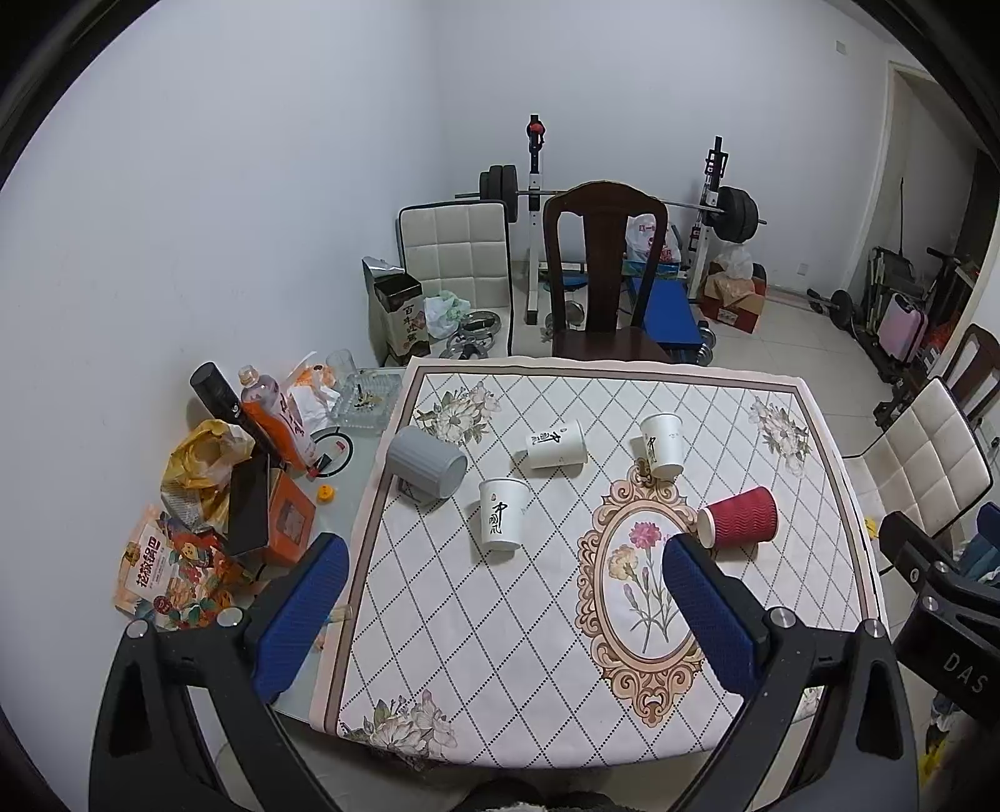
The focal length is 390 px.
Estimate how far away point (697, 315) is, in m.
2.063
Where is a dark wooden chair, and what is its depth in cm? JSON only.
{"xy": [604, 269], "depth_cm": 120.0}
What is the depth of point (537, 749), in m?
0.345
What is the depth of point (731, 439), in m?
0.626
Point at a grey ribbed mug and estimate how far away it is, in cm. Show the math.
Location: (427, 463)
Opposite edges: (389, 445), (462, 479)
Size in pixels = sqrt((462 - 389)**2 + (479 - 445)**2) = 81 px
Physical size ~ 12.2 cm
Depth = focal length * physical size / size in pixels = 390 * 12.2 / 81 = 58.7 cm
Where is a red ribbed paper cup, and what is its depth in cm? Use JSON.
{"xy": [739, 517], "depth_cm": 45.8}
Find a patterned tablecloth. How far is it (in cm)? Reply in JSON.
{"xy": [500, 656], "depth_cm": 43.3}
